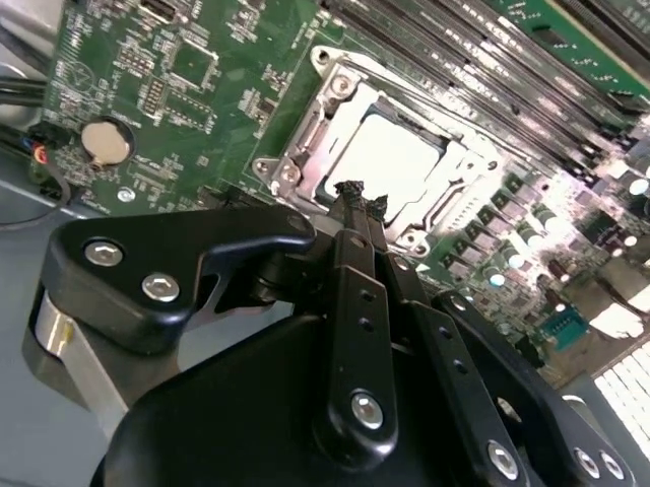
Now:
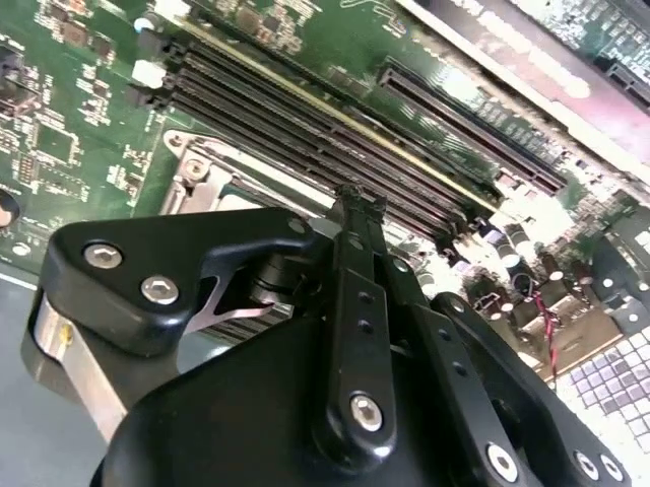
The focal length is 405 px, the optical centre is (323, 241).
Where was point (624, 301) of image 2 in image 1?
out of view
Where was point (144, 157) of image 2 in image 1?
[284, 79]
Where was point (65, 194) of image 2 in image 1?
[189, 125]
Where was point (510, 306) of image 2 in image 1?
[634, 240]
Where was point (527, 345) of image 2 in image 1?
out of view
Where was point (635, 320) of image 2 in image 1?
out of view
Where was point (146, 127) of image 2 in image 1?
[294, 43]
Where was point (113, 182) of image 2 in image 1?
[244, 109]
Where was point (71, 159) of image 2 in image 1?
[205, 83]
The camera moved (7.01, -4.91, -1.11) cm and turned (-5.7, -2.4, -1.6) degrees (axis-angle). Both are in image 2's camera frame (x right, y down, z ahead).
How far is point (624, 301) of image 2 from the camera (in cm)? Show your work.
Same point in image 1: out of view, so can't triangulate
Depth by eye ~ 18.0 cm
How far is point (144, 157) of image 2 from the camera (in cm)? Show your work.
Same point in image 1: (284, 79)
Lens distortion: small
Corrected for the turn = (284, 79) rotated by (5.7, 2.4, 1.6) degrees = (305, 30)
Shift in x = 305 - 144 = 161 px
Pixels from centre = 305 - 323 = -18 px
Depth = (focal length * move right - pixels from centre * move ahead) / shift = (405 * 7.01 - (-18) * (-1.11)) / 161 = (2839.05 - 19.98) / 161 = 2819.07 / 161 = 17.5 cm
